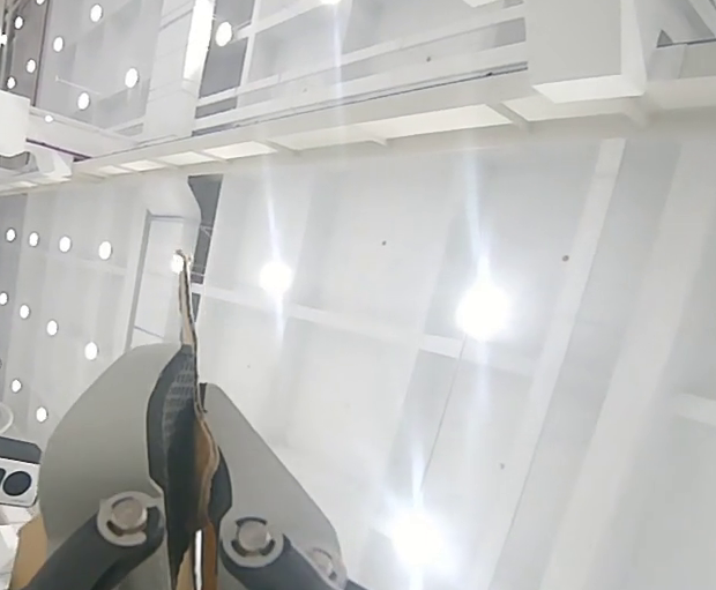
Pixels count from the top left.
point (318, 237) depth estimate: 5617 millimeters
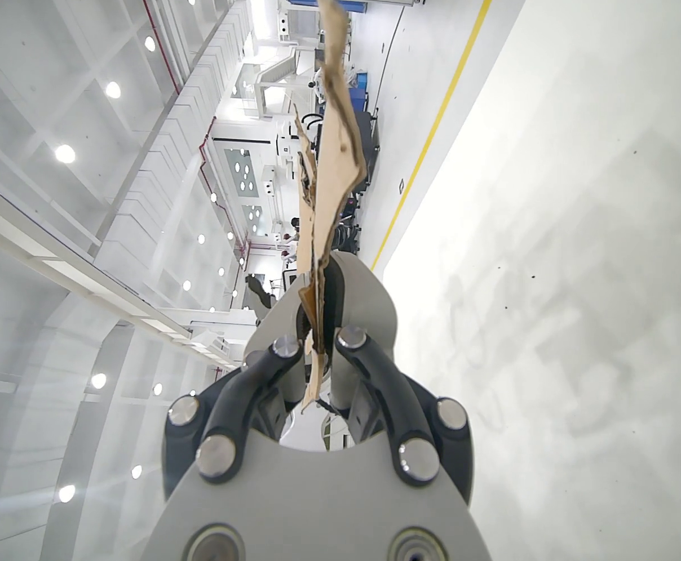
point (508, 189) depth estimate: 293 millimeters
